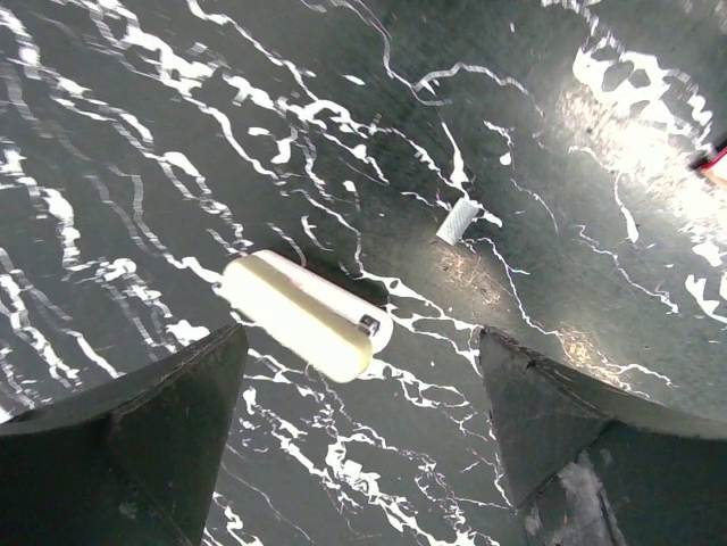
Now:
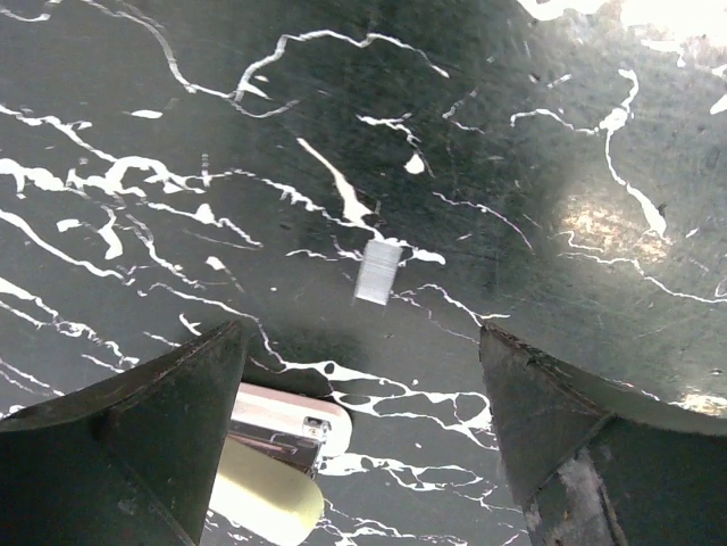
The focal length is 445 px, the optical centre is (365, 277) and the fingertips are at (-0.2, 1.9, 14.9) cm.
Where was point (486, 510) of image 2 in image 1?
[462, 433]
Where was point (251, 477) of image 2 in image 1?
[331, 320]
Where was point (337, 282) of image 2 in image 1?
[427, 221]
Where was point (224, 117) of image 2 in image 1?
[403, 97]
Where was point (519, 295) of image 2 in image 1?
[540, 260]
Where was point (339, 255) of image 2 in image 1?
[436, 203]
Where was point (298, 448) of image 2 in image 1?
[358, 327]
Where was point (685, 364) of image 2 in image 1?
[629, 336]
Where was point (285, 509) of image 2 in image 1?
[353, 344]
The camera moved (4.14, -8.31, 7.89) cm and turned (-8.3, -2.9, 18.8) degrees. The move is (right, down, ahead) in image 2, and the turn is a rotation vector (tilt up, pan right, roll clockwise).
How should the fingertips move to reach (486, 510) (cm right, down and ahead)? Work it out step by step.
In image 1: (462, 433)
Lens distortion: small
With the camera's turn undone = (462, 433) rotated by (8.3, 2.9, -18.8) degrees = (516, 325)
Parallax in y = 325 - 510 = -185 px
Pixels from centre = 325 - 277 = 48 px
Depth = (focal length * move down - pixels from centre * move ahead) / parallax = (445 * (-8.31) - 48 * 7.89) / (-185) = (-3697.95 - 378.72) / (-185) = -4076.67 / (-185) = 22.0 cm
Right of the camera ~ 6.1 cm
Down from the camera ~ 11.6 cm
Offset = (right, down, depth) - fingertips = (6.1, 11.6, 22.0) - (-0.2, 1.9, 14.9) = (6.3, 9.7, 7.1) cm
Between the fingers? no
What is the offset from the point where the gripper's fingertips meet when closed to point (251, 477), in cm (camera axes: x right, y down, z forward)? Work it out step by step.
In image 1: (331, 320)
Lens distortion: small
With the camera's turn undone = (331, 320) rotated by (8.3, 2.9, -18.8) degrees = (358, 261)
Parallax in y = 261 - 477 = -216 px
Pixels from centre = 261 - 277 = -16 px
Depth = (focal length * move down - pixels from centre * move ahead) / parallax = (445 * (-8.31) - (-16) * 7.89) / (-216) = (-3697.95 - (-126.24)) / (-216) = -3571.71 / (-216) = 16.5 cm
Right of the camera = (x - centre x) * depth / focal length = (251 - 365) * 16.5 / 445 = -4.2 cm
Down from the camera = (y - centre y) * depth / focal length = (477 - 277) * 16.5 / 445 = 7.4 cm
Offset = (right, down, depth) - fingertips = (-4.2, 7.4, 16.5) - (-0.2, 1.9, 14.9) = (-4.0, 5.5, 1.6) cm
Between the fingers? no
